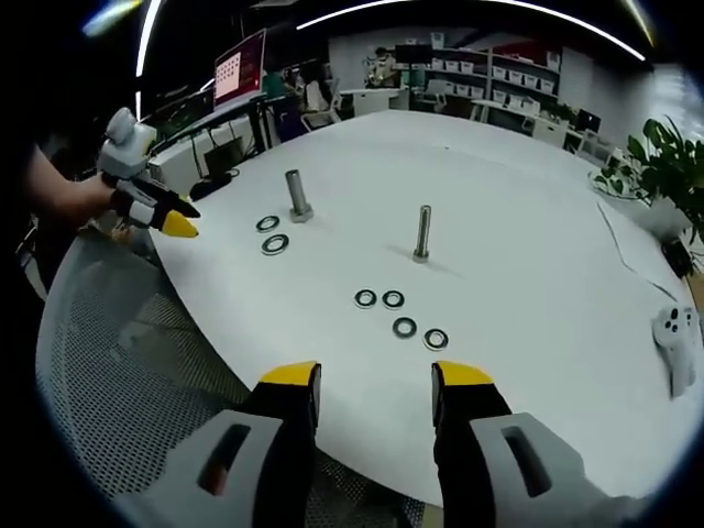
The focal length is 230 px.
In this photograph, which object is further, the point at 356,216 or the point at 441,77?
the point at 441,77

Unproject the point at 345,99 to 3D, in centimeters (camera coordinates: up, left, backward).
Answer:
(273.5, 35.1, -318.0)

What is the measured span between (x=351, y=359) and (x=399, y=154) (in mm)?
443

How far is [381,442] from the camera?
119mm

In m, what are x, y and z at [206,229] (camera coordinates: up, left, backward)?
(0.057, 0.271, -0.321)

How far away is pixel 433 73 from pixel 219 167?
4719 mm

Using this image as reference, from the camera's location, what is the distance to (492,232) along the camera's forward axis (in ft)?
0.858

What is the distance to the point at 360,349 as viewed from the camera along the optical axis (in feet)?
0.563

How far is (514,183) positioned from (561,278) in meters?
0.248

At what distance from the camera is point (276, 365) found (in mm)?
163

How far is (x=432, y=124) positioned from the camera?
0.718m

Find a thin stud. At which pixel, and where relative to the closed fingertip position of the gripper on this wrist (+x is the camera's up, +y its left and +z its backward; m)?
(424,233), offset (0.083, -0.042, -0.084)

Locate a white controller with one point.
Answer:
(673, 330)

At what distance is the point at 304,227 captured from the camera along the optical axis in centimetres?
29.3

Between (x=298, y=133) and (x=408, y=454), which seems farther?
(x=298, y=133)

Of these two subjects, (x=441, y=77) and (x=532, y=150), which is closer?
(x=532, y=150)

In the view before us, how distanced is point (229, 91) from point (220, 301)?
2.769 ft

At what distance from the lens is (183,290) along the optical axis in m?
0.224

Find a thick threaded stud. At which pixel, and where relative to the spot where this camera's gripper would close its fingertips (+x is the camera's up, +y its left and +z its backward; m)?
(297,195), offset (0.142, 0.100, -0.153)

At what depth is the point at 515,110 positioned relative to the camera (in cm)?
191.2
